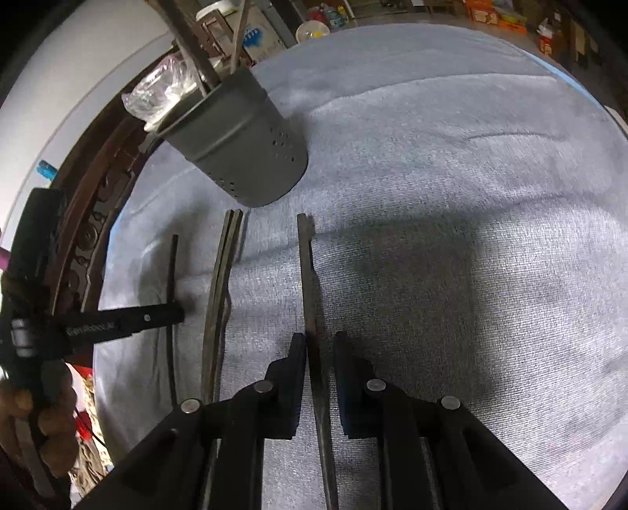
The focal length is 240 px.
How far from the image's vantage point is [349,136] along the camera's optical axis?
18.2 cm

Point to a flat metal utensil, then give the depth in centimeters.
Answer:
(307, 270), 15.2 centimeters

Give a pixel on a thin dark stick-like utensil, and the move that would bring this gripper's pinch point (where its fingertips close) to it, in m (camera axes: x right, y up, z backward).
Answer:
[171, 267], offset (-0.154, 0.045, -0.090)

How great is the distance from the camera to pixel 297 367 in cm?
9.4

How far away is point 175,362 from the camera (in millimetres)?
176

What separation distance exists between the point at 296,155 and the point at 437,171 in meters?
0.108

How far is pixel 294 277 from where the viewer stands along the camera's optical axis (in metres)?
0.156

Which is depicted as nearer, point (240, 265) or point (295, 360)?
point (295, 360)

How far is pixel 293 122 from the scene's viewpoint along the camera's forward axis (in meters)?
0.222

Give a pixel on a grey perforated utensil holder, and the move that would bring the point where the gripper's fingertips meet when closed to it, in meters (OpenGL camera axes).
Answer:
[243,156], offset (-0.052, 0.118, -0.016)

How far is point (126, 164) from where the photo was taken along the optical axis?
1.282ft

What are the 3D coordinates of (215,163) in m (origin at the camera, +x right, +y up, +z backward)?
(-0.071, 0.078, -0.143)

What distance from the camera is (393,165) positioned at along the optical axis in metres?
0.156

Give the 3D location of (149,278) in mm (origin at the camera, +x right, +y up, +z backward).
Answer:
(-199, -4, -233)

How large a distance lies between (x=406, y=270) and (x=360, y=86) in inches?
8.73

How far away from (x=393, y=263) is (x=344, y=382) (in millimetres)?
77

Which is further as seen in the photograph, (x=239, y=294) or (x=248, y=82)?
(x=239, y=294)

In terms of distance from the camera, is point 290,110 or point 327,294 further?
point 290,110

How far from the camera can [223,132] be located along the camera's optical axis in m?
0.123

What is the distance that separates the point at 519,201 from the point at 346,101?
0.632 feet

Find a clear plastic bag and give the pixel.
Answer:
[165, 90]
